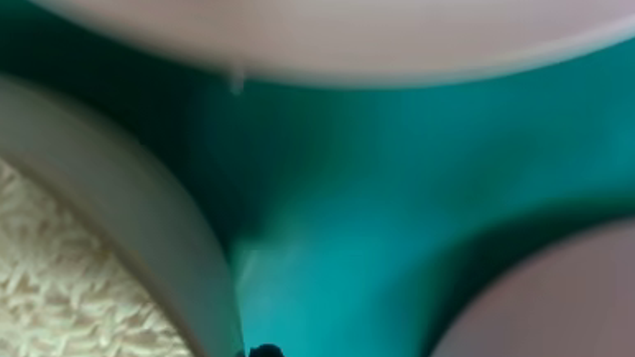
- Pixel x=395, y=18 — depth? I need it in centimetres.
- 8.7 centimetres
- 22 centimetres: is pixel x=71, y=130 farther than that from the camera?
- No
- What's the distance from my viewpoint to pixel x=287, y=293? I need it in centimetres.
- 12.0 centimetres
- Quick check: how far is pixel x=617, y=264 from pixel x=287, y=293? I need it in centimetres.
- 6.4 centimetres
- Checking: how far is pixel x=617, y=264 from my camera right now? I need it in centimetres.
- 10.6 centimetres
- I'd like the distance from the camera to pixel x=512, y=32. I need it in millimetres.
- 85 millimetres
